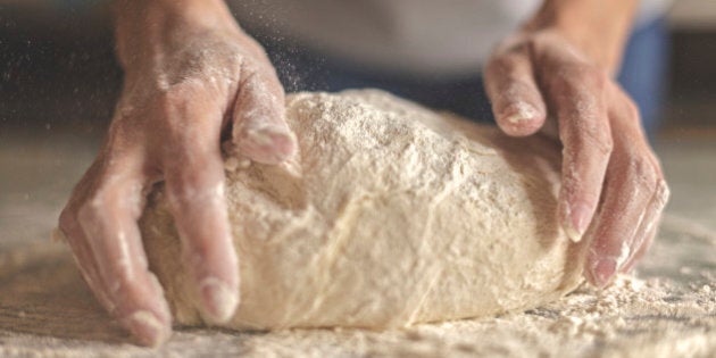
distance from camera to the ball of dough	57 centimeters
